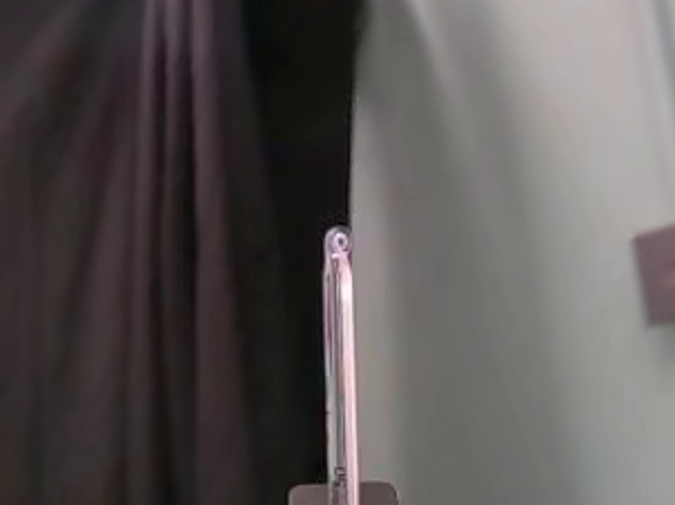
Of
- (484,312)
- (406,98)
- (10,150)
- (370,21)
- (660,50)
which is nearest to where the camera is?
(660,50)

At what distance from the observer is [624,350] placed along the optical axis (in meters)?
0.91

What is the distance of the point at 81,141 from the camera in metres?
1.25

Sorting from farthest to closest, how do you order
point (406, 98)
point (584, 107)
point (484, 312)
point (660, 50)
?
point (406, 98)
point (484, 312)
point (584, 107)
point (660, 50)

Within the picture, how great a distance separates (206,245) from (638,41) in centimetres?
51.1

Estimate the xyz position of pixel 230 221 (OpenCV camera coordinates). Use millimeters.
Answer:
(-123, -36, 1002)

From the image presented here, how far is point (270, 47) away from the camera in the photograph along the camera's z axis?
4.321 ft

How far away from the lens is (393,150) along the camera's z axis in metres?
1.34

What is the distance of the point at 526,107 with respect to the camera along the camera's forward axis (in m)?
1.05

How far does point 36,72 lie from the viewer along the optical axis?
1244mm

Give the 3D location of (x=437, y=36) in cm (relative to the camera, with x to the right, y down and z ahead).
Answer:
(14.0, -30.3, 122.1)

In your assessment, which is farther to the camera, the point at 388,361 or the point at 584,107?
the point at 388,361

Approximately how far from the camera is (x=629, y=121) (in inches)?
35.39

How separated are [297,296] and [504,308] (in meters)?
0.31

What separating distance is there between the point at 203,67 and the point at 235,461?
46.4cm

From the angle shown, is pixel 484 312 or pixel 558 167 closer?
pixel 558 167

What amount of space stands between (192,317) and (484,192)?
400 mm

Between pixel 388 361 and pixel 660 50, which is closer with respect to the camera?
pixel 660 50

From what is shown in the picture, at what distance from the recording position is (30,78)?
4.064ft

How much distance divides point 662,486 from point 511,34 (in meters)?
0.54

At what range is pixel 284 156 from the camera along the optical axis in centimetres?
129.3

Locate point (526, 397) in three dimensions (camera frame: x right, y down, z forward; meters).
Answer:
(0.221, 0.168, 1.054)

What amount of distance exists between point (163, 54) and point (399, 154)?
37.9cm
